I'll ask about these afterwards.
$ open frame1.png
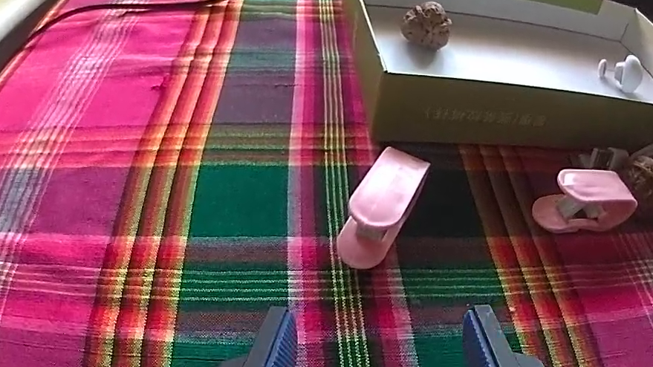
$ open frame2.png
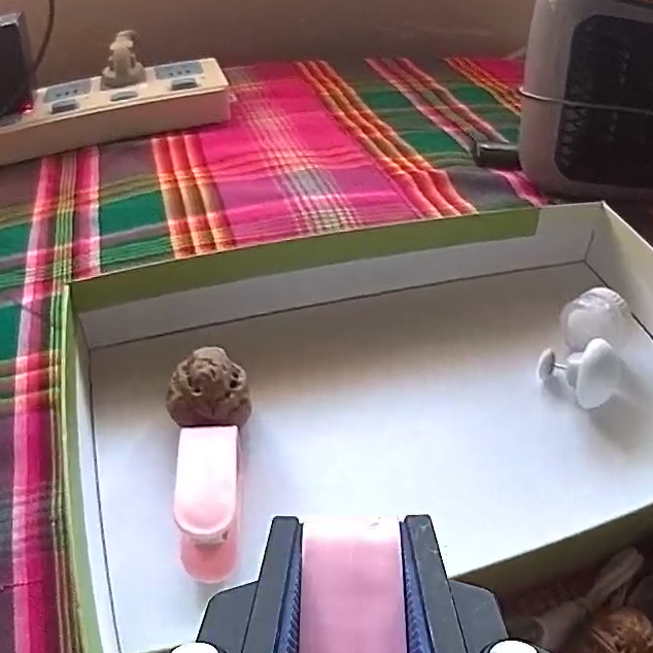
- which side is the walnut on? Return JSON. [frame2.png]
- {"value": "left"}
